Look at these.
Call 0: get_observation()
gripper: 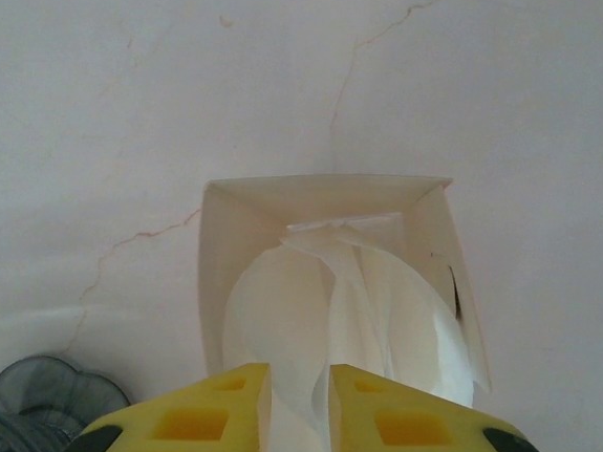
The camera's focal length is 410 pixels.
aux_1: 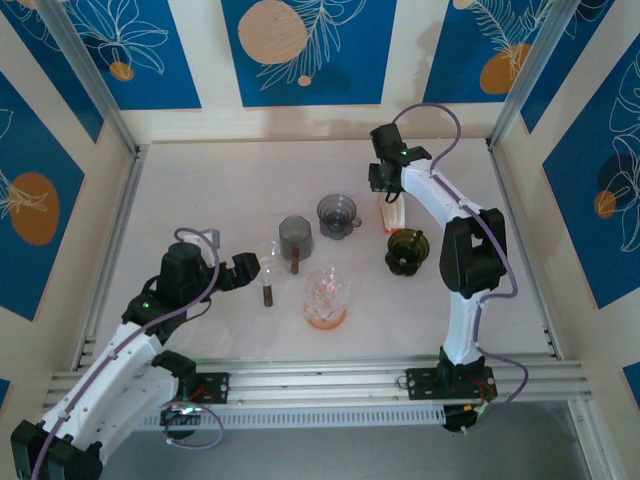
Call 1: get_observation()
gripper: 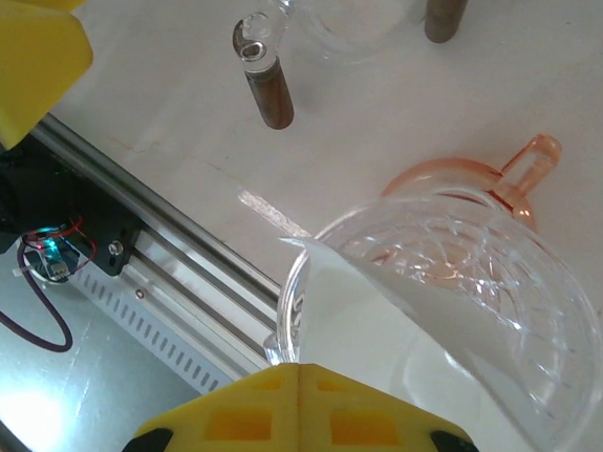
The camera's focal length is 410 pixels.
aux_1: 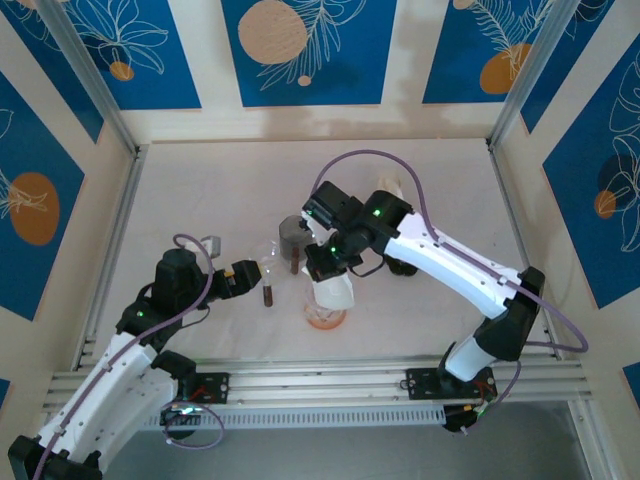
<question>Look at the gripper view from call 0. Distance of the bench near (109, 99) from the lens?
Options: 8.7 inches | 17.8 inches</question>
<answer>8.7 inches</answer>
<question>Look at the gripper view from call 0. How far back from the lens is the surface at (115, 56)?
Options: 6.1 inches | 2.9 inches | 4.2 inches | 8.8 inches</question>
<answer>8.8 inches</answer>
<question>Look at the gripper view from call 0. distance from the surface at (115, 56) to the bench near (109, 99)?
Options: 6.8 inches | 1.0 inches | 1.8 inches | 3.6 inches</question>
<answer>1.0 inches</answer>
